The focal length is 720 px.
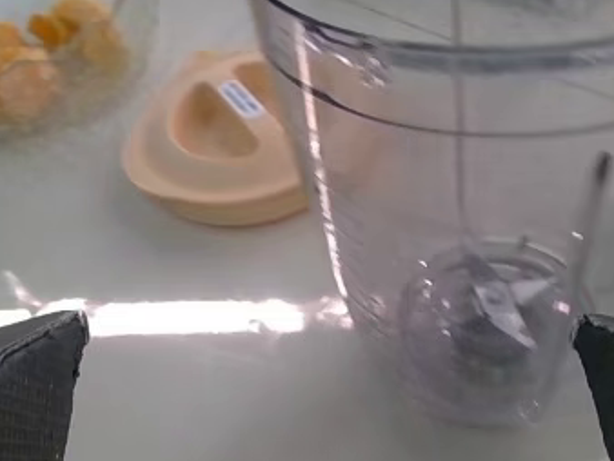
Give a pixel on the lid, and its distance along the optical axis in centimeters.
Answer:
[213,138], 39.6 centimeters

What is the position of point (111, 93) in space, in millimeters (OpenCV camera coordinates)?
(-122, -85, 450)

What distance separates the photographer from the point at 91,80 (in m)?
0.44

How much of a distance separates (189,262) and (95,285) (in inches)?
1.94

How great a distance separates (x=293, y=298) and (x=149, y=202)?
112 mm

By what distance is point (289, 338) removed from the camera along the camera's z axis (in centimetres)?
31.1

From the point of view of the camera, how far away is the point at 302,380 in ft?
0.97

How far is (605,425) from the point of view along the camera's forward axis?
0.10 m

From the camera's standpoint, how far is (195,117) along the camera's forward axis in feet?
1.33

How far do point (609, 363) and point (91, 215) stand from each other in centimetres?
33.7

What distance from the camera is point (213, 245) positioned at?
0.36m

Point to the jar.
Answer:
(513, 138)

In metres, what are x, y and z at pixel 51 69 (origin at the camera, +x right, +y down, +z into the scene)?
(-0.149, -0.093, 0.418)

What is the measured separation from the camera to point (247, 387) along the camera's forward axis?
29.7 centimetres

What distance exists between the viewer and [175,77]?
0.42 m
